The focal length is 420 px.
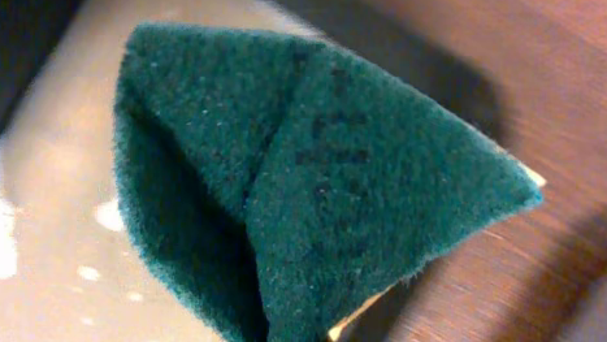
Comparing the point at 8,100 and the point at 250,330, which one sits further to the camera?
the point at 8,100

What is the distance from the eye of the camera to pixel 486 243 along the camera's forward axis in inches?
7.91

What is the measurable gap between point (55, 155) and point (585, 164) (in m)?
0.246

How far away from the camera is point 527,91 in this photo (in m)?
0.205

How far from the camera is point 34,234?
0.595 feet

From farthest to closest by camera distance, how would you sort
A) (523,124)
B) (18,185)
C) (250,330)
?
(523,124)
(18,185)
(250,330)

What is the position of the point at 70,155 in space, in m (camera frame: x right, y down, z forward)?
(-0.104, -0.007, 0.184)

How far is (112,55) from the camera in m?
0.187

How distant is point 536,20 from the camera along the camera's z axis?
206mm

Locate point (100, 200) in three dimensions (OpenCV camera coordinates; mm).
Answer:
(-91, 13, 184)

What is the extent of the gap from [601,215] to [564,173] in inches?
1.06

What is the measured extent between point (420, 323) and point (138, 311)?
0.130m

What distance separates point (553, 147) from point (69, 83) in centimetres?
22.5

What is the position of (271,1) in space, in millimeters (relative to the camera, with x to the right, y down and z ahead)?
(-15, -75, 190)

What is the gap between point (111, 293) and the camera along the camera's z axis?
183 millimetres

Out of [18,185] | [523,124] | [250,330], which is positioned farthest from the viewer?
[523,124]

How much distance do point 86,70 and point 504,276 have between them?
215mm

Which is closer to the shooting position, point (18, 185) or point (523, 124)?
point (18, 185)

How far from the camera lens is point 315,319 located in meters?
0.073

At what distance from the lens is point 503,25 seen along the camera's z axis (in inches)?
8.06

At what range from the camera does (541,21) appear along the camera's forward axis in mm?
206

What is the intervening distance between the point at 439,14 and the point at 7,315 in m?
0.241

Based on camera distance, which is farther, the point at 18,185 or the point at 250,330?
the point at 18,185
